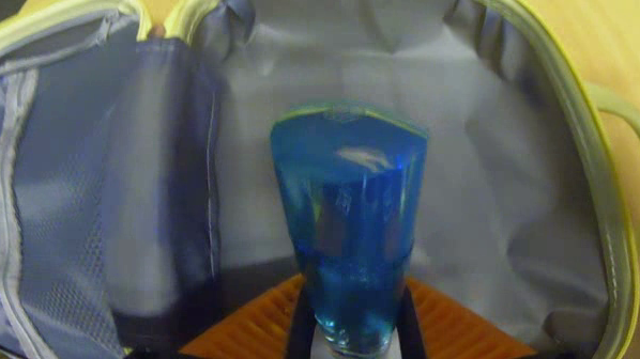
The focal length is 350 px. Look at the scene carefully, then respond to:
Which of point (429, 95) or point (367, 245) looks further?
point (429, 95)

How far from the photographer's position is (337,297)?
0.106 metres

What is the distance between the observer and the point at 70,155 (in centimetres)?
16.1

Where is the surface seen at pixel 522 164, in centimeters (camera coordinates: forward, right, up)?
(18.1, 12.2, 0.7)

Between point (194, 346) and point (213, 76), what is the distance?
0.170 m

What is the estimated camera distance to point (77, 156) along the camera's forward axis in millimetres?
161

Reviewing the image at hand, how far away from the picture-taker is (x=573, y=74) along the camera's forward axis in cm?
14.1

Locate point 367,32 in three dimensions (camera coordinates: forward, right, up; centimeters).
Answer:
(21.7, 3.2, 11.6)

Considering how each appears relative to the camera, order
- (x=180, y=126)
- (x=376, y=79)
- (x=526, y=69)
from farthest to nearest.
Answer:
(x=376, y=79) → (x=526, y=69) → (x=180, y=126)

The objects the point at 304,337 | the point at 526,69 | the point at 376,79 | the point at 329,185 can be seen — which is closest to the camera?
the point at 329,185

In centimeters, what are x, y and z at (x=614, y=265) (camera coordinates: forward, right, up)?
(12.0, 14.5, -5.7)

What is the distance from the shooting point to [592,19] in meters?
0.263

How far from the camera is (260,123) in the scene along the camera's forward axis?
20.9 centimetres

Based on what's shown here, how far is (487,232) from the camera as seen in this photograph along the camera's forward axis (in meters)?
0.180

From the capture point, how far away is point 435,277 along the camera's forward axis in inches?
6.92

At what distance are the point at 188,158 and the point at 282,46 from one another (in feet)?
0.411

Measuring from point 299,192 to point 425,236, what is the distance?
0.414 ft

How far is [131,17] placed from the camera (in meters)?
0.175

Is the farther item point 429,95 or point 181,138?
point 429,95

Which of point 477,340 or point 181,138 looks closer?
point 477,340

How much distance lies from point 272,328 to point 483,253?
130mm

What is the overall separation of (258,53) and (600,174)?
232 millimetres

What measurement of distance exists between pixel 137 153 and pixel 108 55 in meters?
0.111
